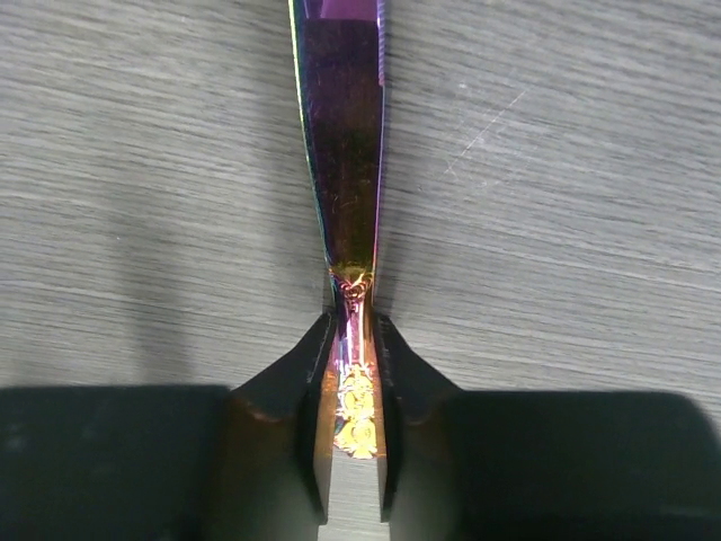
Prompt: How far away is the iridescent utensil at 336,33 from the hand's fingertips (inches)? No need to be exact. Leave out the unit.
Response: 4

